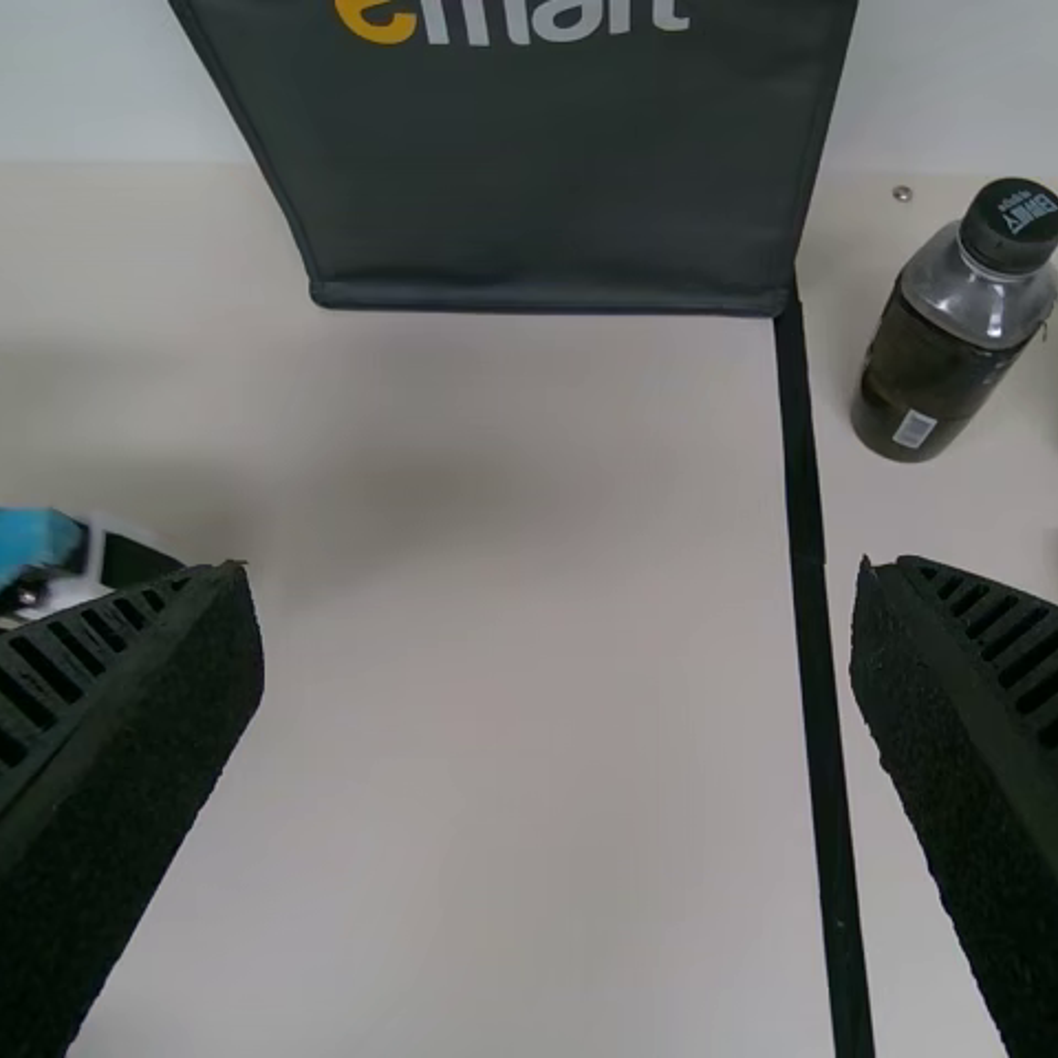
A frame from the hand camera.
[request] I'm about to grab the dark bottle at <957, 329>. How wide is it?
a: 135 millimetres
b: 69 millimetres
c: 526 millimetres
d: 267 millimetres
[reply] b
[request] How far does the camera sit from the dark bottle at <957, 329>?
a: 398 millimetres
b: 200 millimetres
[reply] a
